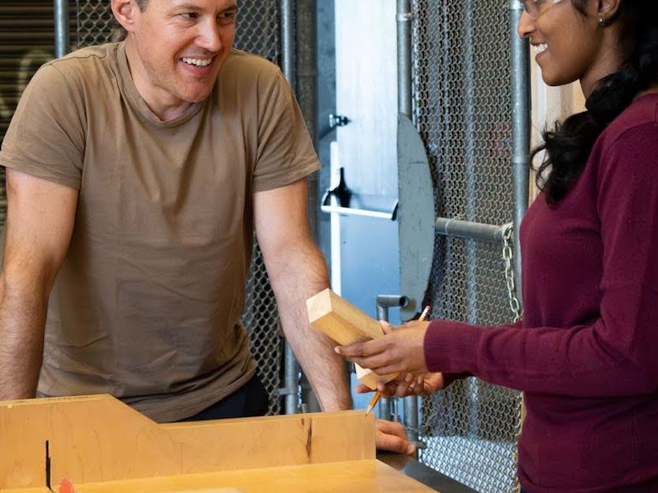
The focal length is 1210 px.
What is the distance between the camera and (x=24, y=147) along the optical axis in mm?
2651

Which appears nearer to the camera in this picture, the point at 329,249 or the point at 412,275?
the point at 412,275

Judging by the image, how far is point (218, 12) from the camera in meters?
2.76

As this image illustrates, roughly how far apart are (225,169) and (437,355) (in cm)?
88

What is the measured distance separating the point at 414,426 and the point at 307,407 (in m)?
0.58

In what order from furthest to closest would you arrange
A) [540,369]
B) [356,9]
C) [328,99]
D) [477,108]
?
[328,99] > [356,9] > [477,108] > [540,369]

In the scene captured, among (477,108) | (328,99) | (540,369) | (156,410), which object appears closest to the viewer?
(540,369)

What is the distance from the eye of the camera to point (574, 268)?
6.96 feet

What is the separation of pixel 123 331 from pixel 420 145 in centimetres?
253

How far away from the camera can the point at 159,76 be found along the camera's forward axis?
2.76 m

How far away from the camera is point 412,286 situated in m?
5.20

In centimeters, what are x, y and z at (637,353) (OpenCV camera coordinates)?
(51, 18, 200)

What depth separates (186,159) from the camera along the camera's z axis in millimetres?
2827

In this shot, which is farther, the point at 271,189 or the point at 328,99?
the point at 328,99

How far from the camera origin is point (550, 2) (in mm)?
2210

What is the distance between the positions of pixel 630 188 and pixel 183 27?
1.18 metres

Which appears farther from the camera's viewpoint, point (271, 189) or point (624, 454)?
point (271, 189)

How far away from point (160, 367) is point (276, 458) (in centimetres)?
64

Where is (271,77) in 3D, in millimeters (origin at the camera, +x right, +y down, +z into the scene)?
(-141, -418, 2987)

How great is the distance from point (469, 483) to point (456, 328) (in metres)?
2.98

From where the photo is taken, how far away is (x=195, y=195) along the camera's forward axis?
2.83m

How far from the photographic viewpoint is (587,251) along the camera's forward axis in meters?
2.11

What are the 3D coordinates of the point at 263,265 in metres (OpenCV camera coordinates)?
(-0.30, 0.09, 5.47)
